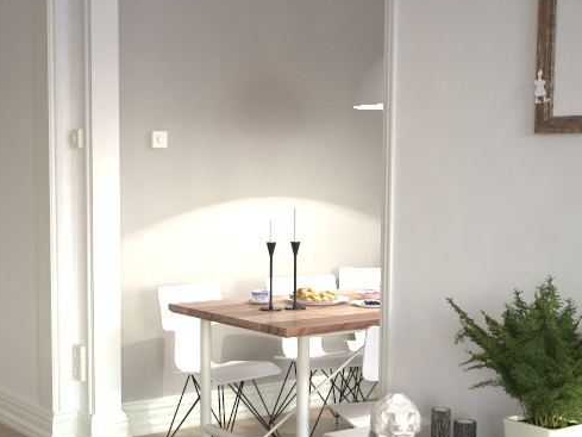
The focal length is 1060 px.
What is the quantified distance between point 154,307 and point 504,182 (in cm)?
272

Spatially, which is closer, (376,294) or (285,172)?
(376,294)

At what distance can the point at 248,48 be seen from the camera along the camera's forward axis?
5.59 meters

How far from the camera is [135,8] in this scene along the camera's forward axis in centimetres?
516

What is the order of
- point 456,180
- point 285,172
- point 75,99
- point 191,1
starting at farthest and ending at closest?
point 285,172 → point 191,1 → point 75,99 → point 456,180

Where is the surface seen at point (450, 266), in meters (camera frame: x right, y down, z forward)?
(0.46, 0.14, 3.13)

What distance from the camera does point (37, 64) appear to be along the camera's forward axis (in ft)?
16.4

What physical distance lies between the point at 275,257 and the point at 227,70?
1.04 metres

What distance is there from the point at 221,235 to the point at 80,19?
1.35 m

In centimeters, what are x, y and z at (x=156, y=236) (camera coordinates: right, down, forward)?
(-68, 9, 530)

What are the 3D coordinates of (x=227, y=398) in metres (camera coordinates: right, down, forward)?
(-0.33, 0.96, 5.58)

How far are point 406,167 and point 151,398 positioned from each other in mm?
2553

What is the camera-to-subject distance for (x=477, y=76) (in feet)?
9.95

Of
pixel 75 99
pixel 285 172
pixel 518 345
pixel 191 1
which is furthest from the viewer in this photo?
pixel 285 172

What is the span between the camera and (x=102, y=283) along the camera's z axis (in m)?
4.95

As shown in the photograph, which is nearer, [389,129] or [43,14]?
[389,129]

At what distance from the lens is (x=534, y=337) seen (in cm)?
251

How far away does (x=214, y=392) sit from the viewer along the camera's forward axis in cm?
554

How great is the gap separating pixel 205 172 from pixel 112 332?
101 centimetres

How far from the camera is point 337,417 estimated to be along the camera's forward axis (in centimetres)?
558

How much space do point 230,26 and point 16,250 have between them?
1.60 m

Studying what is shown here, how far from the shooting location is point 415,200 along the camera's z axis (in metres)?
3.23

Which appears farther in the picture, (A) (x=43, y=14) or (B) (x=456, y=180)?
(A) (x=43, y=14)
